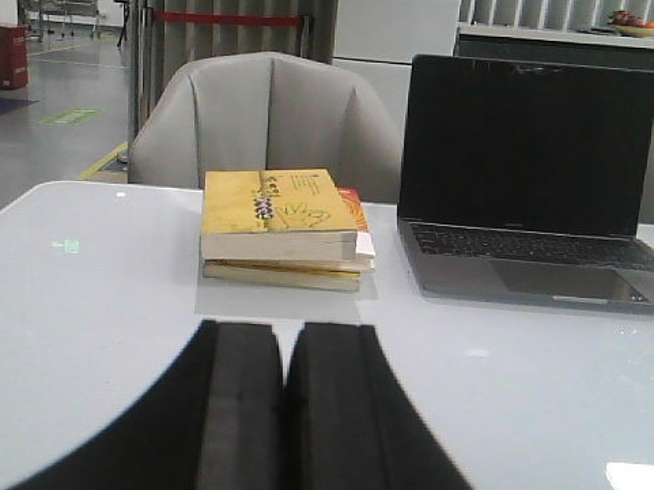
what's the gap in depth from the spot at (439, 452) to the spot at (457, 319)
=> About 21.1 inches further away.
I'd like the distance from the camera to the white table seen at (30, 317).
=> Close to 21.5 inches.
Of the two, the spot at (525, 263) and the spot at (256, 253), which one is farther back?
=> The spot at (525, 263) is further away.
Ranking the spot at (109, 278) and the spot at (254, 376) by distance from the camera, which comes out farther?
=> I'd go with the spot at (109, 278).
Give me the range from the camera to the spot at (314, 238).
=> It's roughly 23.9 inches from the lens.
